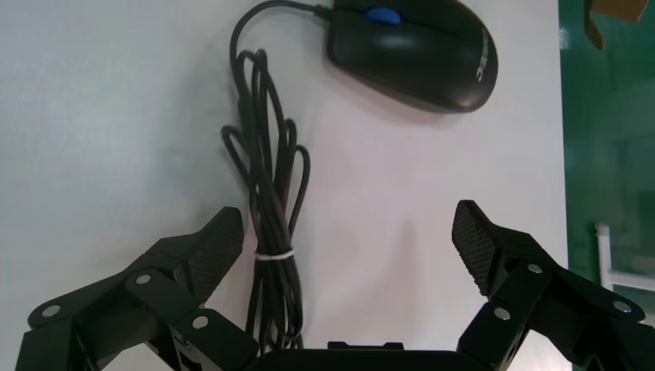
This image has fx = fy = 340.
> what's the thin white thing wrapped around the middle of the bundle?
a cable tie
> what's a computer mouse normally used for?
moving the cursor and clicking
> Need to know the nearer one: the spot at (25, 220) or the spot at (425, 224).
The spot at (25, 220).
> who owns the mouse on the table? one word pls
Unknown
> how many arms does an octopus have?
eight
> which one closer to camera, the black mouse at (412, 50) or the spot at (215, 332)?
The spot at (215, 332).
